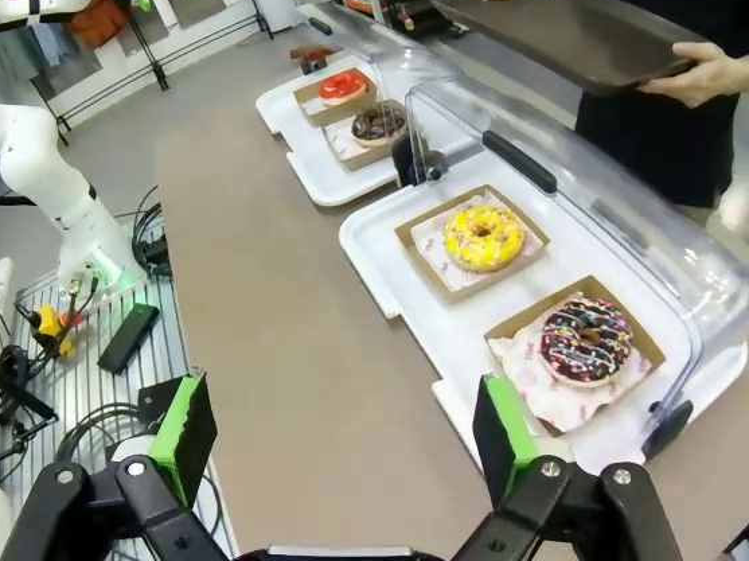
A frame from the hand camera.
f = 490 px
Q1. The cardboard box near (x=451, y=295) and the sprinkled donut near (x=585, y=346): distance?
A1. Roughly 16.6 centimetres.

Q2. Before I do anything, I need to know how wide the yellow donut near (x=484, y=237) is.
A2. About 9.3 centimetres, judging by the image.

Q3. what's the real distance the white tray near (x=448, y=331) to the yellow donut near (x=484, y=237)
A3. Roughly 12.1 centimetres in a straight line.

Q4. For the cardboard box near (x=451, y=295) and the sprinkled donut near (x=585, y=346), which is farther from the camera?
A4. The farther one is the cardboard box.

